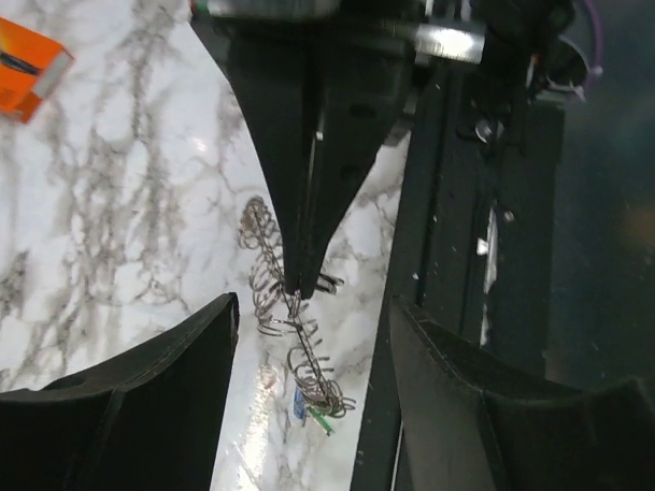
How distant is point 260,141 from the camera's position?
139 millimetres

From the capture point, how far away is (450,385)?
0.249 ft

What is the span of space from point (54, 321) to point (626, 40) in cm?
70.1

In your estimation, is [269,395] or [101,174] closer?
[269,395]

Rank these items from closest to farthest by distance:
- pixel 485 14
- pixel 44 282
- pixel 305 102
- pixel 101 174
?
pixel 305 102 < pixel 485 14 < pixel 44 282 < pixel 101 174

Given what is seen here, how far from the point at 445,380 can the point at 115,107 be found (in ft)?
1.703

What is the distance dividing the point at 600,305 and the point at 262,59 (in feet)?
1.394

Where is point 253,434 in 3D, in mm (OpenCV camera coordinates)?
(-69, 176, 389)

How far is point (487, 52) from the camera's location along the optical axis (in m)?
0.431

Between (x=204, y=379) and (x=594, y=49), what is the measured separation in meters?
0.570

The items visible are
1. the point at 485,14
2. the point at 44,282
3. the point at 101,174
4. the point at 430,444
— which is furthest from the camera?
the point at 101,174

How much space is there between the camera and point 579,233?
1.400ft

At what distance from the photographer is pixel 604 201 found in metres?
0.435

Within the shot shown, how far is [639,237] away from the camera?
1.388 feet

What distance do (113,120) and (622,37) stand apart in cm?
59.6

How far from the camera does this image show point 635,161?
1.460 feet

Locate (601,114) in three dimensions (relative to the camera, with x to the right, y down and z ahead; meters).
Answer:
(0.304, -0.145, 0.461)

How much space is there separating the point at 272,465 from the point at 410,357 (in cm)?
33.1

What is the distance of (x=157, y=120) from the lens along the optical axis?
0.478 metres

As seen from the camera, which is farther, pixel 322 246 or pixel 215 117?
pixel 215 117

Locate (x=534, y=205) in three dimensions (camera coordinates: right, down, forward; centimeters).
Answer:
(21.5, -4.1, 43.5)

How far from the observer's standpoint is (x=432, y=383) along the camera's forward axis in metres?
0.087

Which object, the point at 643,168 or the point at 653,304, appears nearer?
the point at 653,304
